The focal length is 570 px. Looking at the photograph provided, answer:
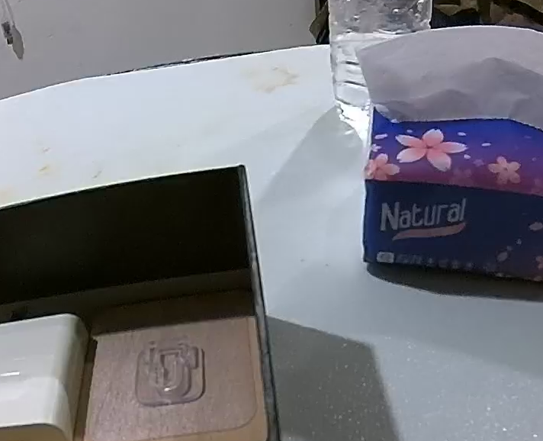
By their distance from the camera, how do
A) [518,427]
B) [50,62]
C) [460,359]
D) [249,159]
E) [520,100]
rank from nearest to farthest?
[518,427] → [460,359] → [520,100] → [249,159] → [50,62]

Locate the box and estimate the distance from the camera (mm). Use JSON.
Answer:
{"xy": [23, 227], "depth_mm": 192}

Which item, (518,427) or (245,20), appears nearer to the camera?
(518,427)

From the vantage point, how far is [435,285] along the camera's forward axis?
232 mm

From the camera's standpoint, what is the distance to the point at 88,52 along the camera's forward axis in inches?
40.19

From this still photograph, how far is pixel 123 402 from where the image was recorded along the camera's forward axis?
0.17 meters

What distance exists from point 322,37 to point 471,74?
87.1 centimetres

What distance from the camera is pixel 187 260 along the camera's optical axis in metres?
0.20

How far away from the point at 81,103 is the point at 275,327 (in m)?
0.32

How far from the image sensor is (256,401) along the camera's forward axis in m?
0.17

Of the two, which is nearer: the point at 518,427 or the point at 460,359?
the point at 518,427

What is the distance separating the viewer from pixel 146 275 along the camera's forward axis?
8.17 inches

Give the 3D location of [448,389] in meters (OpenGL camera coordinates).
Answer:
(0.063, -0.057, -0.186)

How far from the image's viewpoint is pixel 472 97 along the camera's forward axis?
8.90 inches

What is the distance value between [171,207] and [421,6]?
0.713 ft

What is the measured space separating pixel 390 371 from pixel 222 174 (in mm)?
91

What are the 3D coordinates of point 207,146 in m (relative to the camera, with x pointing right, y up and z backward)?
(-0.040, 0.047, -0.356)

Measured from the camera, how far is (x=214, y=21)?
1022mm
